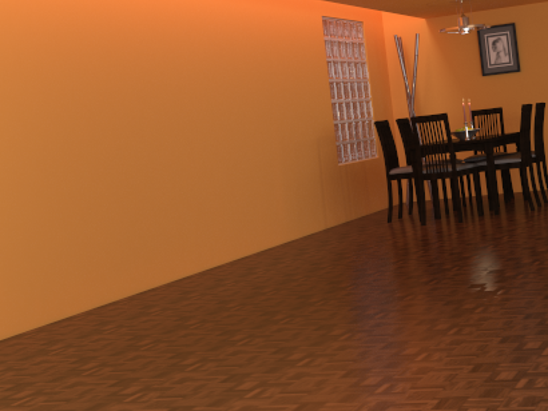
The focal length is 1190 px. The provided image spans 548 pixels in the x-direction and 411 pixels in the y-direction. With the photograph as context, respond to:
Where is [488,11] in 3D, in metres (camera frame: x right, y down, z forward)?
(1.99, -1.80, 10.80)

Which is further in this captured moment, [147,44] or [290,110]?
[290,110]

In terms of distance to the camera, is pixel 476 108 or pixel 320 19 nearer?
pixel 320 19

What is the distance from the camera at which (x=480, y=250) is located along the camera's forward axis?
6699mm

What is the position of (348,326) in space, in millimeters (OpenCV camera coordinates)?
(294, 474, 4713)

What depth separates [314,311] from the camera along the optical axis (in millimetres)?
5196

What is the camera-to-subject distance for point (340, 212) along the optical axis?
969 centimetres

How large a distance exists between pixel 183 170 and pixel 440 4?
3.50 m

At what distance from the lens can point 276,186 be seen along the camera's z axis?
28.0 ft

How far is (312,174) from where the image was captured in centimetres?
919

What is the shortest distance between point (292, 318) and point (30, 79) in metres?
1.84

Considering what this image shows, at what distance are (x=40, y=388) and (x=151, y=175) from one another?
9.11ft

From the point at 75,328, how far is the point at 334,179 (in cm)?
437

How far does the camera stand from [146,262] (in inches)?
266

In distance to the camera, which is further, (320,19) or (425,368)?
(320,19)

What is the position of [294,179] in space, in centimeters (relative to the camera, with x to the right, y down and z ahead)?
(16, -20, 886)

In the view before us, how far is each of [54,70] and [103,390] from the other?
7.99 ft

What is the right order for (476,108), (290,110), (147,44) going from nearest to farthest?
1. (147,44)
2. (290,110)
3. (476,108)

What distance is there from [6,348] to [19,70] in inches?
54.2

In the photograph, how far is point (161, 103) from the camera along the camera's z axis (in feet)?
23.1

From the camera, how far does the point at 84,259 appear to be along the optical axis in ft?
20.3

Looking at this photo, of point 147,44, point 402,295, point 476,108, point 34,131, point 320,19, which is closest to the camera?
point 402,295

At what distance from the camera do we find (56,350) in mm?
5029
